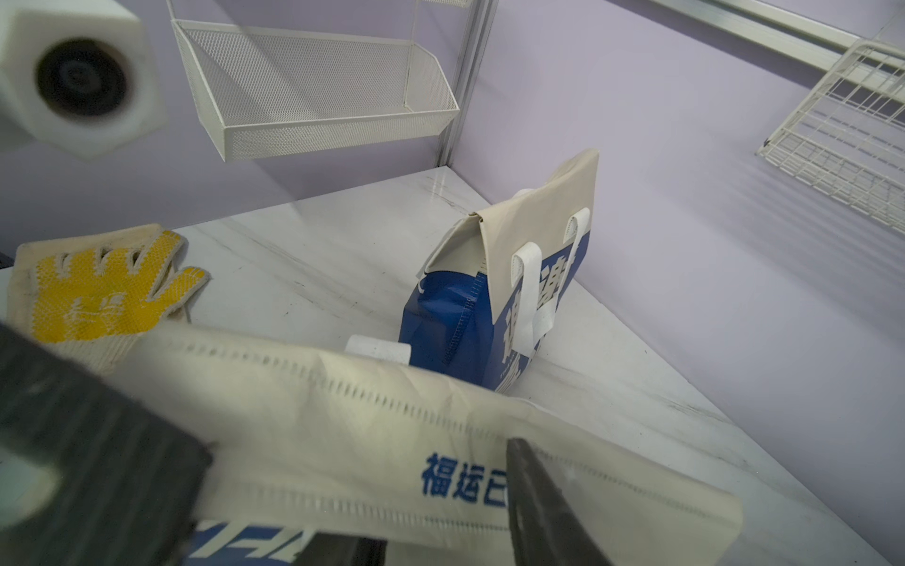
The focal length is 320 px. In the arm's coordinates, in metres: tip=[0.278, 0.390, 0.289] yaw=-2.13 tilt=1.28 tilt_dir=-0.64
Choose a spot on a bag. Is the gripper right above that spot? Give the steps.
Bag: pixel (497, 272)
Where the gripper would land: (449, 457)
Gap right in the image ≈ 0.045 m
Gap up in the image ≈ 0.130 m
Image right, in the arm's axes = (cos(yaw), sin(yaw)) = (cos(-2.13), sin(-2.13)) = (-0.531, -0.848)
Image up, in the arm's axes = (-sin(yaw), cos(yaw)) = (0.848, -0.531)
Move = gap right × image right + gap up × image up = 0.045 × (-0.531, -0.848) + 0.130 × (0.848, -0.531) = (0.086, -0.107) m
Target = tip + move = (0.278, 0.390) + (0.086, -0.107) = (0.364, 0.283) m
Length of the move = √(0.086² + (-0.107)²) = 0.137 m
Lined up (within 0.02 m)? 0.137 ≥ 0.02, so no
